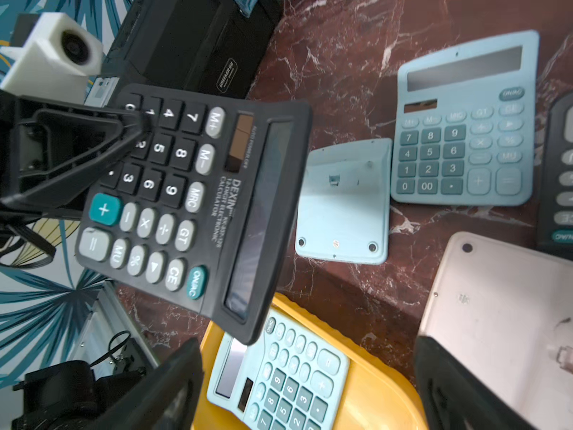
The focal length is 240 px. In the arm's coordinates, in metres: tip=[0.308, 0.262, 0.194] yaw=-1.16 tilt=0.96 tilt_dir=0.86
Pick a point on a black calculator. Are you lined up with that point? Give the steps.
Black calculator: at (189, 211)
Where the gripper would land if lowered vertically: (403, 327)
Gap right in the picture: about -0.070 m
Gap up in the picture: about 0.062 m
Picture right, in the arm's axes = (cos(yaw), sin(yaw)) = (cos(-1.16), sin(-1.16)) = (0.399, -0.917)
Picture up, in the arm's axes = (-sin(yaw), cos(yaw)) = (0.917, 0.399)
Move = gap right * picture right + gap up * picture up = -0.070 * (0.399, -0.917) + 0.062 * (0.917, 0.399) = (0.029, 0.089) m
New position = tip + move = (0.308, 0.262) + (0.029, 0.089) = (0.337, 0.351) m
Length of the move = sqrt(0.029^2 + 0.089^2) = 0.094 m
Lined up (within 0.02 m)? 0.094 >= 0.02, so no
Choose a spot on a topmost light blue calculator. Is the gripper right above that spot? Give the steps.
Topmost light blue calculator: at (464, 139)
Where the gripper would land if lowered vertically: (403, 327)
Gap right in the picture: about 0.083 m
Gap up in the picture: about 0.162 m
Picture right, in the arm's axes = (cos(yaw), sin(yaw)) = (cos(-1.16), sin(-1.16)) = (0.399, -0.917)
Picture up, in the arm's axes = (-sin(yaw), cos(yaw)) = (0.917, 0.399)
Move = gap right * picture right + gap up * picture up = 0.083 * (0.399, -0.917) + 0.162 * (0.917, 0.399) = (0.182, -0.011) m
New position = tip + move = (0.308, 0.262) + (0.182, -0.011) = (0.490, 0.251) m
Length of the move = sqrt(0.182^2 + (-0.011)^2) = 0.182 m
Lined up (within 0.02 m)? 0.182 >= 0.02, so no
